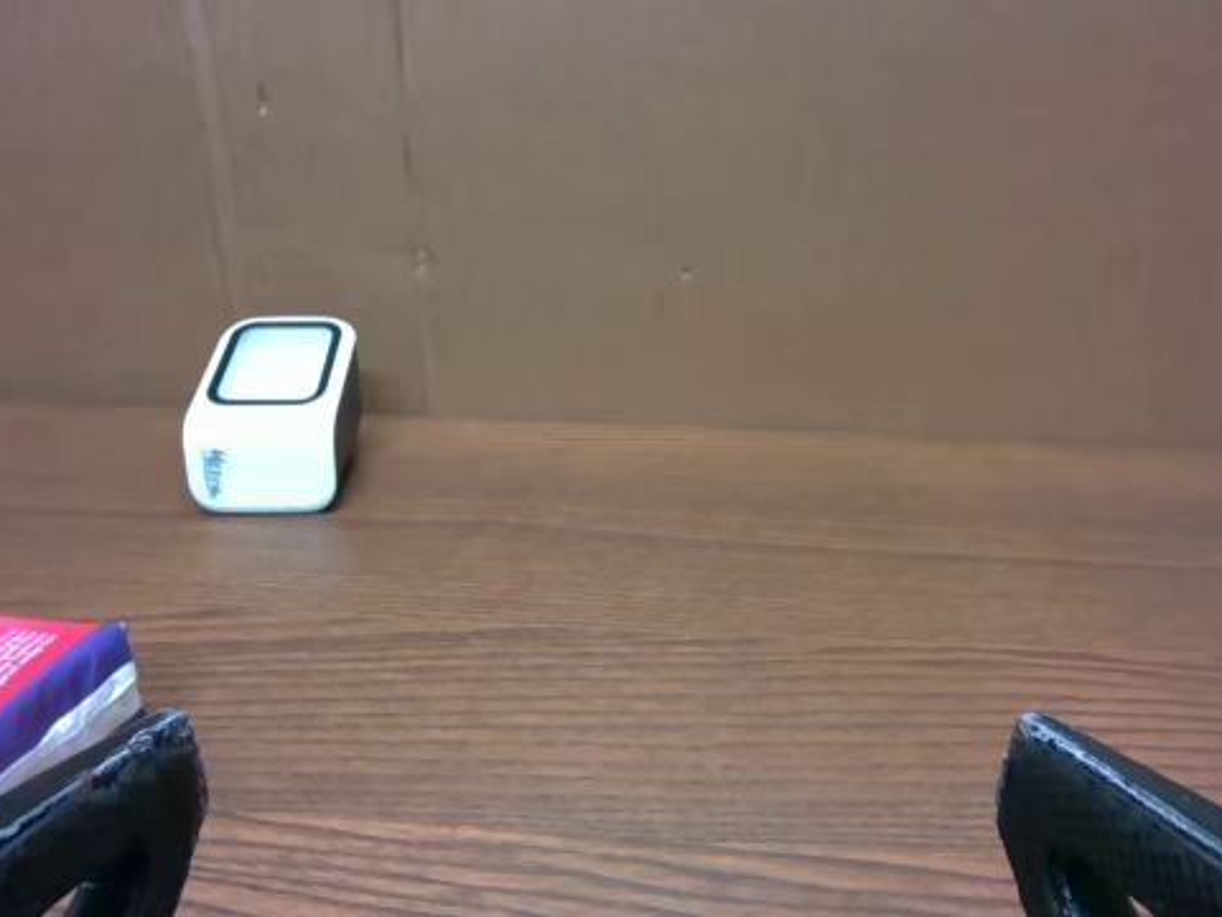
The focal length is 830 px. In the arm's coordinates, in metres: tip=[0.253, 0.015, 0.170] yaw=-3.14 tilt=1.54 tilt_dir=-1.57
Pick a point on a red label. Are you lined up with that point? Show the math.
Red label: at (6, 648)
Where the gripper would land if it went straight down: below the image
Error right in the image ≈ -0.216 m
Error up in the image ≈ 0.165 m
Image right, in the arm's axes = (cos(yaw), sin(yaw)) = (cos(-3.14), sin(-3.14)) = (-1.000, -0.002)
Image up, in the arm's axes = (-sin(yaw), cos(yaw)) = (0.002, -1.000)
Move = error right × image right + error up × image up = -0.216 × (-1.000, -0.002) + 0.165 × (0.002, -1.000) = (0.216, -0.165) m
Target = tip + move = (0.253, 0.015) + (0.216, -0.165) = (0.469, -0.150) m
Length of the move = √(0.216² + (-0.165)²) = 0.272 m
Lined up (within 0.02 m)? 0.272 ≥ 0.02, so no
